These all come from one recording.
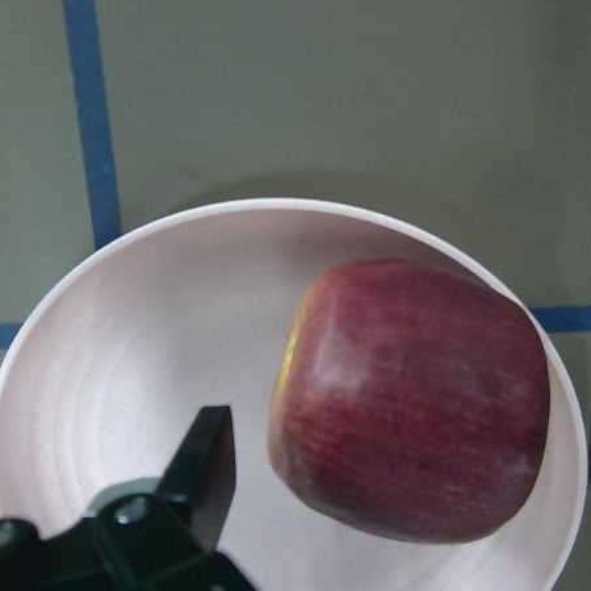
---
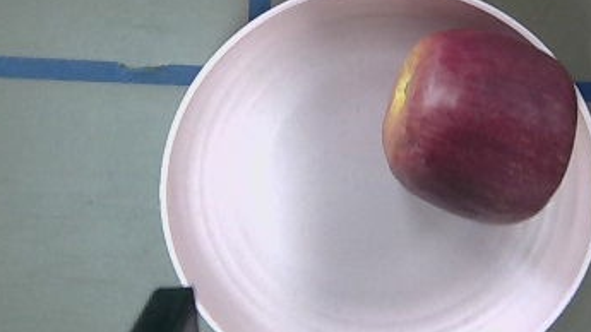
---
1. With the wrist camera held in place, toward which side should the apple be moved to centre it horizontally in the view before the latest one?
left
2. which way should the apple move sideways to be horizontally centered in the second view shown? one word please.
left
